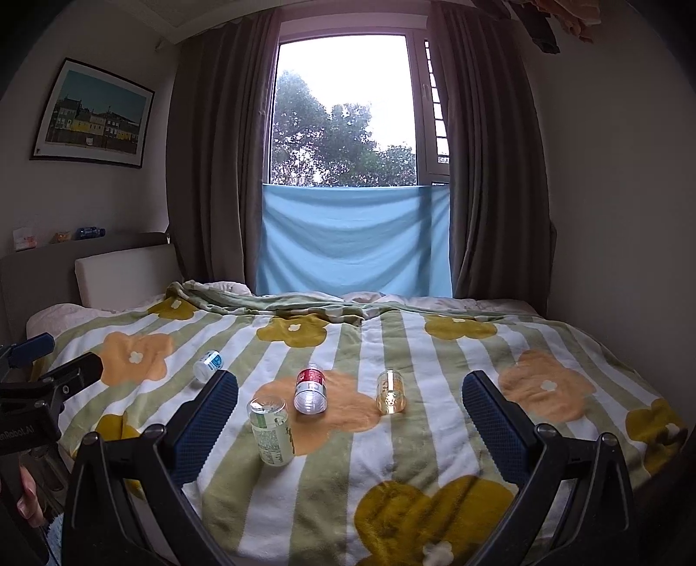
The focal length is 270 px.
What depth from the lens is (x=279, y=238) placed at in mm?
1439

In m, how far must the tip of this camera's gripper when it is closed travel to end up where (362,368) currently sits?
0.566

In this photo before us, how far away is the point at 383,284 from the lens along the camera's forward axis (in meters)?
1.465

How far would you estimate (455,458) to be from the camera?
1.163ft

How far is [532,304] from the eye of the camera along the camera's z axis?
4.035 feet

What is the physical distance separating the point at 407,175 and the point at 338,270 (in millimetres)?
662

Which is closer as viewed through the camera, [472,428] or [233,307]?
[472,428]

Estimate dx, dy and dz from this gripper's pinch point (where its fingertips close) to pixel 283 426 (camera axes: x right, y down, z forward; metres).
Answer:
(-0.099, 0.156, 0.233)

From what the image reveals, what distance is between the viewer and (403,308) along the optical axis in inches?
40.17

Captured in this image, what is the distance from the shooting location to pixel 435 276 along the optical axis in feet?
4.740

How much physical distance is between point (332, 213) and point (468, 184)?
731mm

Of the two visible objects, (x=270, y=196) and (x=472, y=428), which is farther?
(x=270, y=196)

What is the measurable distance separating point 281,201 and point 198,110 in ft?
2.626

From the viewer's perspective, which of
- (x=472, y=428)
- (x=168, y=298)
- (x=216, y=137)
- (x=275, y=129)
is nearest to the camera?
(x=472, y=428)

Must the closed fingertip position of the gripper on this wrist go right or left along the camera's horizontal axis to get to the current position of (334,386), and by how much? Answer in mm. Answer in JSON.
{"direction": "left", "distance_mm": 35}

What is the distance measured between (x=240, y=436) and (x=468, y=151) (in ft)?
4.705

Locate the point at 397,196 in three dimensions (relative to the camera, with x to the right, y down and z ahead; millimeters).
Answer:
(260, -545, 1354)

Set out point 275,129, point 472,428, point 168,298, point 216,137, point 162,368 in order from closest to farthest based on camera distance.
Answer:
1. point 472,428
2. point 162,368
3. point 168,298
4. point 216,137
5. point 275,129

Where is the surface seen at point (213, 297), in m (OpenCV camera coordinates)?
(-0.574, -0.002, 1.035)

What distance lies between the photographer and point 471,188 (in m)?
1.138

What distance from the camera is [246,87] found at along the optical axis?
1.026 m

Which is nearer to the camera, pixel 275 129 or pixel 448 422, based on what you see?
pixel 448 422

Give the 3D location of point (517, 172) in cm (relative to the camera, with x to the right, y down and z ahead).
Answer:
(88.0, -65.4, 108.2)

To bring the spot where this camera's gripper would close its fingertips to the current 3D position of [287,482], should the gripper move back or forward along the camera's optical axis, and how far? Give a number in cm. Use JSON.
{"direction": "forward", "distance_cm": 19.4}

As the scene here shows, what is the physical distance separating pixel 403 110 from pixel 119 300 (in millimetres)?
1763

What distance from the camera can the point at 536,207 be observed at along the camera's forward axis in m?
1.107

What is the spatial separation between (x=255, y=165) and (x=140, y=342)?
1002 mm
